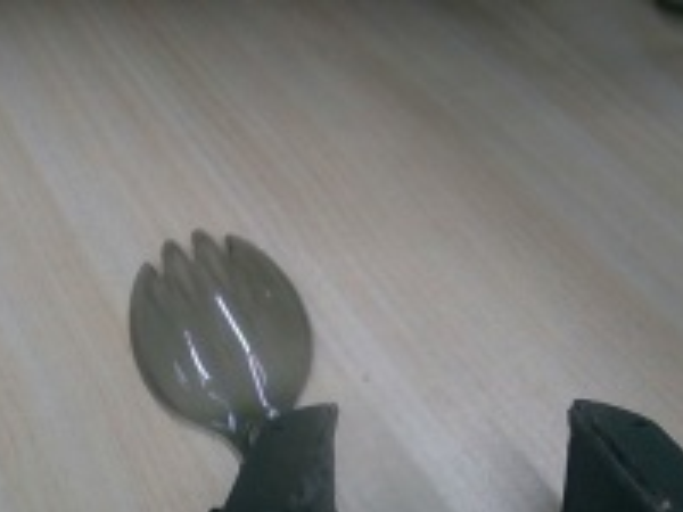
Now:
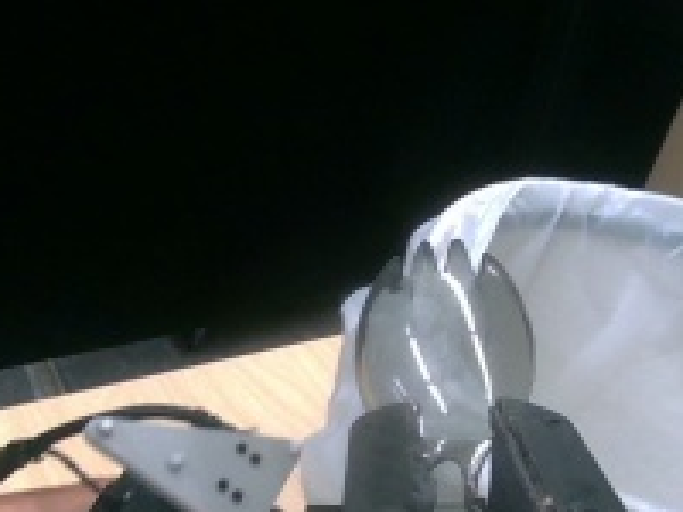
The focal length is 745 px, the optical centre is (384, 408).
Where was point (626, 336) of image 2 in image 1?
out of view
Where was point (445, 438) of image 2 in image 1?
moved
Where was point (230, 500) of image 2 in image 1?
out of view
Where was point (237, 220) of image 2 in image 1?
out of view
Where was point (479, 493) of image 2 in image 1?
moved
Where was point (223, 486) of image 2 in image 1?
out of view
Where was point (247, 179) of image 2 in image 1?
out of view
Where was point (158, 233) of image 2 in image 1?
out of view
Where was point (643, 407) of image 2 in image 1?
out of view
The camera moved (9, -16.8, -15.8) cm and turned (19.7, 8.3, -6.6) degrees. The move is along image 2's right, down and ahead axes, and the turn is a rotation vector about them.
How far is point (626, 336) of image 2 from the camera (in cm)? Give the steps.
In image 1: out of view, so can't triangulate
Depth by eye ~ 32.2 cm
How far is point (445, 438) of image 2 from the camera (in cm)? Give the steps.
In image 1: it moved, so can't triangulate
Depth by eye ~ 10.4 cm
